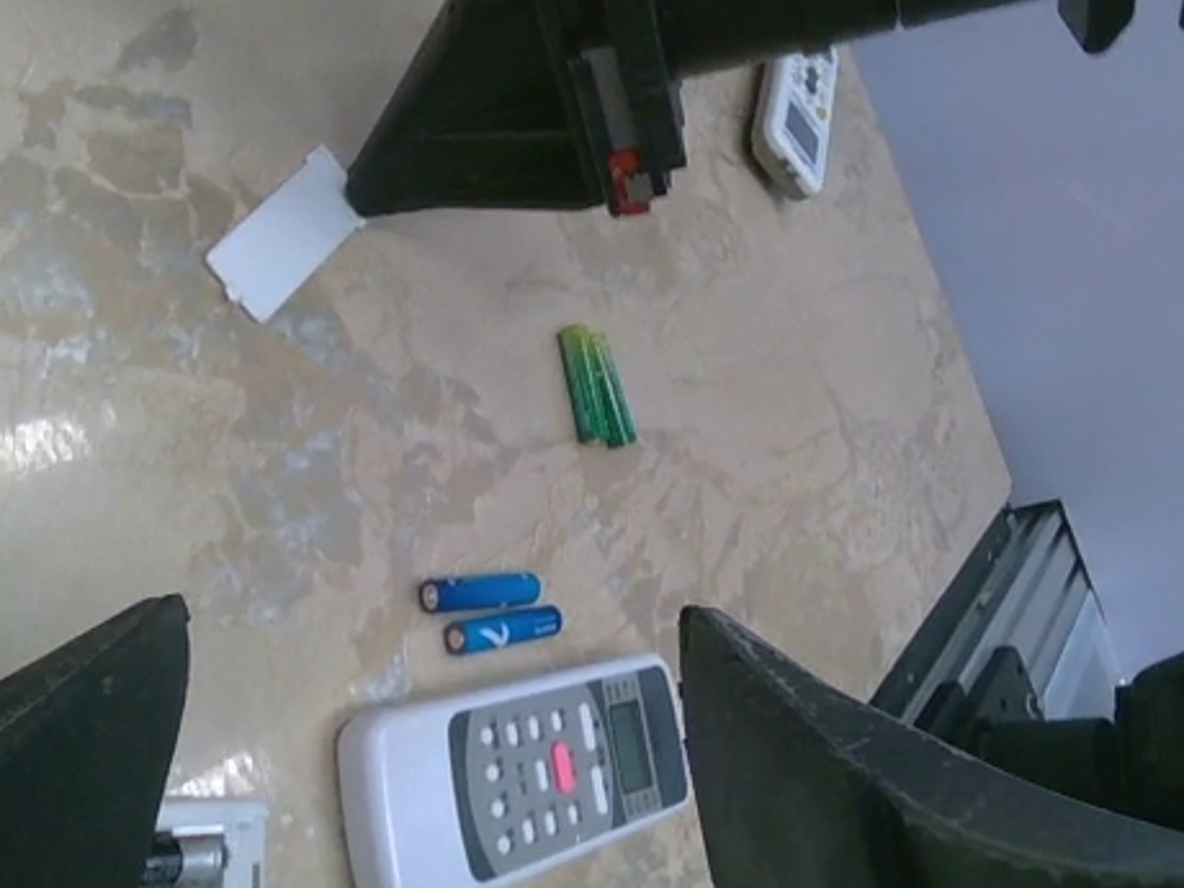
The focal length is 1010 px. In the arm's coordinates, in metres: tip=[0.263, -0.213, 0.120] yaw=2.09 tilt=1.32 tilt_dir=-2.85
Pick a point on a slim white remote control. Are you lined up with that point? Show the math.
Slim white remote control: at (477, 791)
Going straight down, the gripper lands at: (112, 708)
Gap right in the image ≈ 0.098 m
Gap up in the image ≈ -0.014 m
Image right, in the arm's axes = (cos(yaw), sin(yaw)) = (cos(2.09), sin(2.09)) = (-0.496, 0.868)
Image up, in the arm's axes = (-sin(yaw), cos(yaw)) = (-0.868, -0.496)
Move = gap right × image right + gap up × image up = 0.098 × (-0.496, 0.868) + (-0.014) × (-0.868, -0.496) = (-0.036, 0.092) m
Target = tip + move = (0.263, -0.213) + (-0.036, 0.092) = (0.227, -0.121) m
Distance to move = √((-0.036)² + 0.092²) = 0.099 m
Lined up (within 0.02 m)? 0.099 ≥ 0.02, so no
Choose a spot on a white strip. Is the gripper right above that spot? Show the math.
White strip: at (271, 256)
Going straight down, the gripper lands at: (112, 708)
Gap right in the image ≈ 0.027 m
Gap up in the image ≈ 0.128 m
Image right, in the arm's axes = (cos(yaw), sin(yaw)) = (cos(2.09), sin(2.09)) = (-0.496, 0.868)
Image up, in the arm's axes = (-sin(yaw), cos(yaw)) = (-0.868, -0.496)
Move = gap right × image right + gap up × image up = 0.027 × (-0.496, 0.868) + 0.128 × (-0.868, -0.496) = (-0.124, -0.040) m
Target = tip + move = (0.263, -0.213) + (-0.124, -0.040) = (0.139, -0.253) m
Distance to move = √((-0.124)² + (-0.040)²) = 0.130 m
Lined up (within 0.02 m)? 0.130 ≥ 0.02, so no
